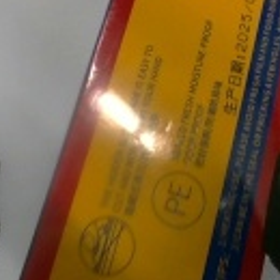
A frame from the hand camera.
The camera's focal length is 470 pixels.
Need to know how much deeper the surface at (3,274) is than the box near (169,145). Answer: 38 millimeters
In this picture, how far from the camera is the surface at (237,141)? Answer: 115 millimeters
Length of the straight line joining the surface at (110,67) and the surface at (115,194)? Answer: 31 millimeters
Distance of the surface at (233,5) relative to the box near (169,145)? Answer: 43 millimeters
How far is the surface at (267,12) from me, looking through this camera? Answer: 126 millimeters
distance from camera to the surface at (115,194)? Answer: 107 millimeters
